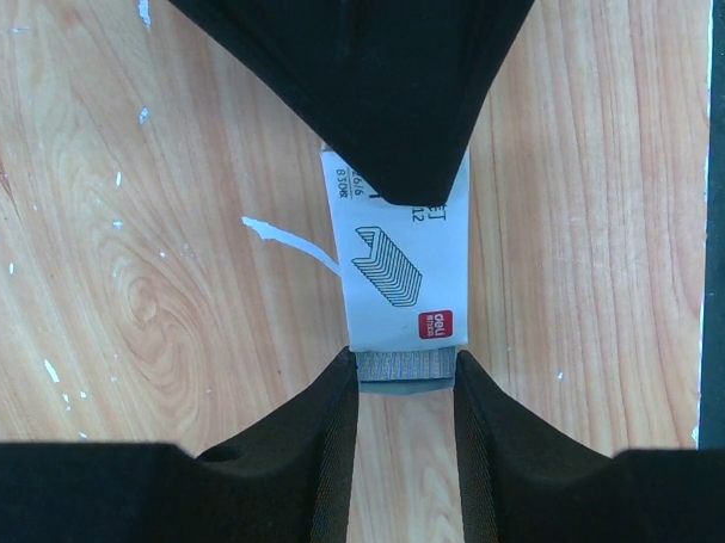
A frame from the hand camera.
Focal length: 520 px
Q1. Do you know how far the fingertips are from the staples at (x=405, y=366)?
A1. 13mm

